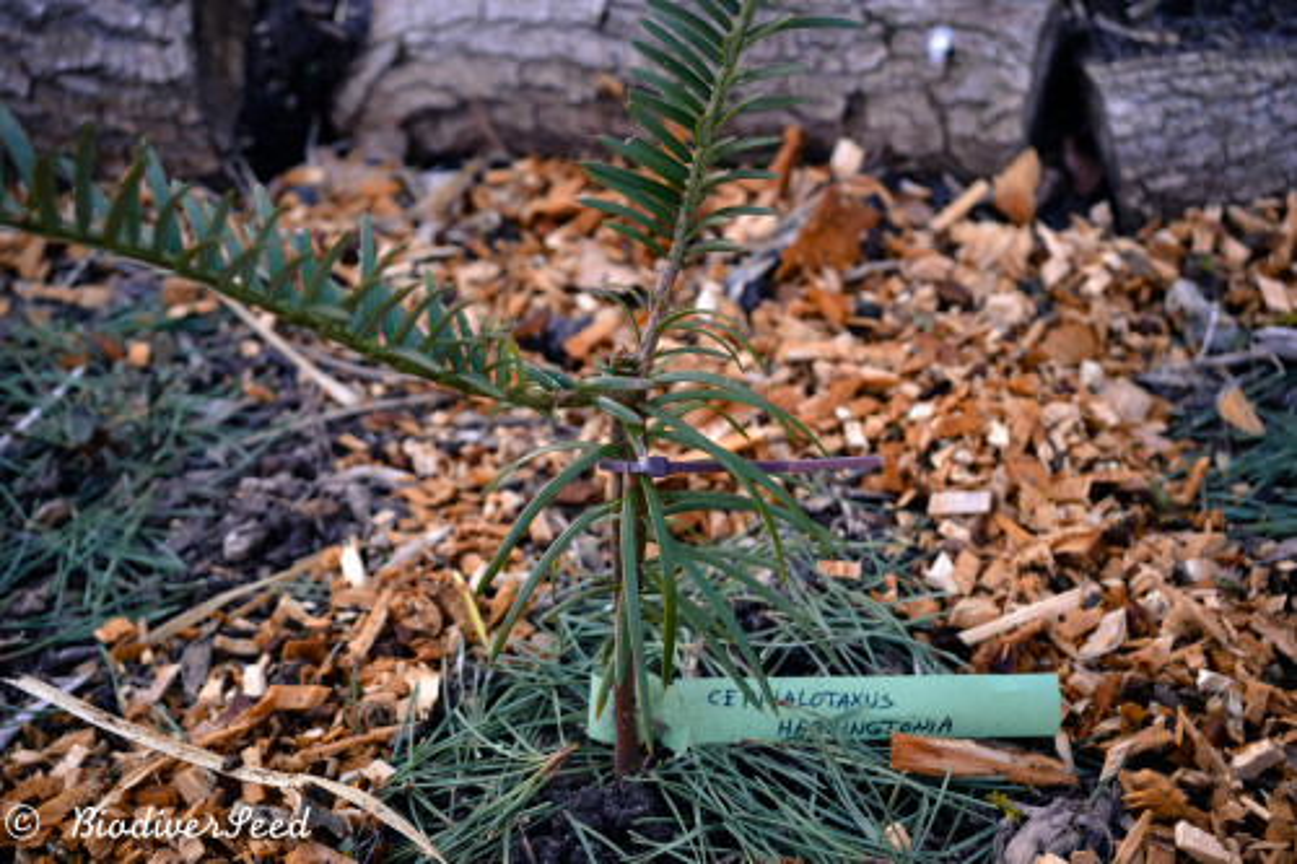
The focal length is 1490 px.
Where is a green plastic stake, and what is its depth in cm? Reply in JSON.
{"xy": [849, 707], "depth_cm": 39.4}
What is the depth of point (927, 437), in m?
0.510
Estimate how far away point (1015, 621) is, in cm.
44.1
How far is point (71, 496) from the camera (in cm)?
52.5
